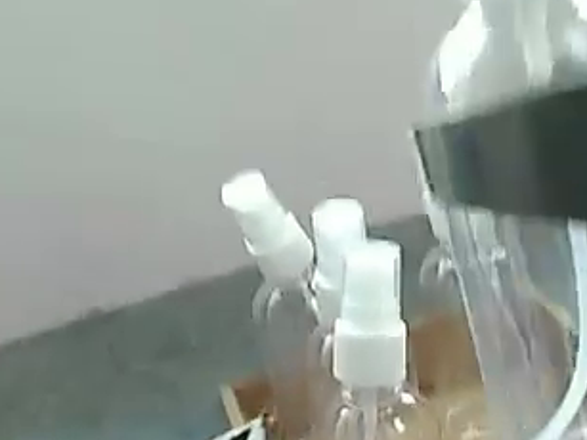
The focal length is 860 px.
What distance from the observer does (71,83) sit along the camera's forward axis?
478 mm

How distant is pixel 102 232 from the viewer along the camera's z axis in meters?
0.519

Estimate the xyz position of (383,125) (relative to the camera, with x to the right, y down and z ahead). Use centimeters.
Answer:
(5.5, -5.7, 53.5)

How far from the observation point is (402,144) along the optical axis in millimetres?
544

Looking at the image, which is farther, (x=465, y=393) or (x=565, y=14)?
(x=465, y=393)

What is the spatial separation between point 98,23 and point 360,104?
0.516ft

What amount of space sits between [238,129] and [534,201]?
0.406m

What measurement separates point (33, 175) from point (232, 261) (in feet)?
0.415

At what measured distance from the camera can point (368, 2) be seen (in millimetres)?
499

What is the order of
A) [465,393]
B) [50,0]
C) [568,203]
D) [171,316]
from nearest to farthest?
[568,203] → [465,393] → [50,0] → [171,316]

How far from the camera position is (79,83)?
1.571ft

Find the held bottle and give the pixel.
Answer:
(545, 289)

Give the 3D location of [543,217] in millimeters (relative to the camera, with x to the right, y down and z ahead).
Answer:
(33, 0, 115)

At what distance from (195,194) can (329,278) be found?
250 mm

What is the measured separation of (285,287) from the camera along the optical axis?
334mm

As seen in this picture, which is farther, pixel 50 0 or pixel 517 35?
pixel 50 0

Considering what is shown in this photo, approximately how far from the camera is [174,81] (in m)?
0.492

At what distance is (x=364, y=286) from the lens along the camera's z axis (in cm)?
25.0
